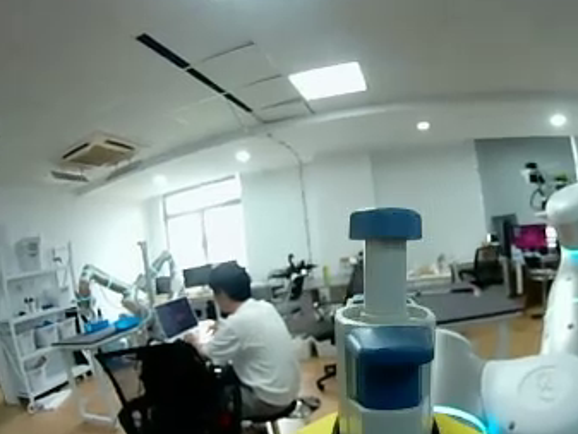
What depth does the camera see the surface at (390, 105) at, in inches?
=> 142.9
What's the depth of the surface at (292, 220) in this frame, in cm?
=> 552.5
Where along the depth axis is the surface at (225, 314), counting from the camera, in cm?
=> 194.9
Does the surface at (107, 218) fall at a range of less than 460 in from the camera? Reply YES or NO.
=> YES
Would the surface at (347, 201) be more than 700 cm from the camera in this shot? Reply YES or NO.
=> NO
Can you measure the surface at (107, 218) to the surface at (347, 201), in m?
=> 3.806
